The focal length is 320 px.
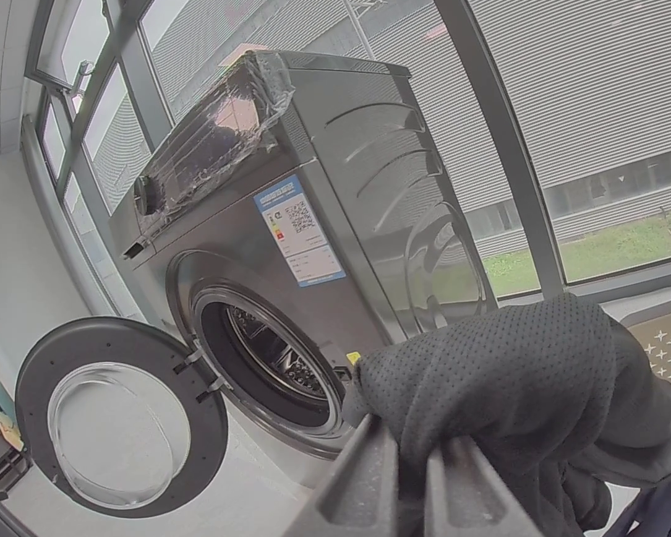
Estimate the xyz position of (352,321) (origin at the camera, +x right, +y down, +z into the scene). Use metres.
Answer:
(0.017, 0.056, 0.343)

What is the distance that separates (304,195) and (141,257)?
0.46 metres

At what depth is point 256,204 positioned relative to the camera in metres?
0.34

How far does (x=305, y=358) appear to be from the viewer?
0.44m

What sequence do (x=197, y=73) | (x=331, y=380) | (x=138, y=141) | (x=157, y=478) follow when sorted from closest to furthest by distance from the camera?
(x=331, y=380), (x=157, y=478), (x=197, y=73), (x=138, y=141)

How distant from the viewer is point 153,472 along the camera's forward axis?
1.810 feet

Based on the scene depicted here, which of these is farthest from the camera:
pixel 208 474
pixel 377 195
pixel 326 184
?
pixel 208 474

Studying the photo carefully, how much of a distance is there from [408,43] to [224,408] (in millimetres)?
1084

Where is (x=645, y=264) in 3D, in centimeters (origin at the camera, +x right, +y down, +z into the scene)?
(99.2, 1.5, 73.8)

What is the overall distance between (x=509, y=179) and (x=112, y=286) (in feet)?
11.47

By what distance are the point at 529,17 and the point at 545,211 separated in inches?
23.34

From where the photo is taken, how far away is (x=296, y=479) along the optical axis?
0.82 meters

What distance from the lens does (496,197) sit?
2.920ft

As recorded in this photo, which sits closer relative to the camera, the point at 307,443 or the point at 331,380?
the point at 331,380

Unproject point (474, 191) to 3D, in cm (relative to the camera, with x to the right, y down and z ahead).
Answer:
(43.2, -24.1, 92.5)

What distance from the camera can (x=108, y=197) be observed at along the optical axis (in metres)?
2.43

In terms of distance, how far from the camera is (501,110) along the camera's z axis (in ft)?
2.19

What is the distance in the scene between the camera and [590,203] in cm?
77.0

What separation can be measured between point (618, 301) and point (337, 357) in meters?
0.94

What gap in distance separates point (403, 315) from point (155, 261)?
454 mm

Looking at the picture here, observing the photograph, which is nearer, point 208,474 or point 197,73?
point 208,474

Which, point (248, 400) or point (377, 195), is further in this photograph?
point (248, 400)

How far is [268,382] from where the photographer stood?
27.36 inches
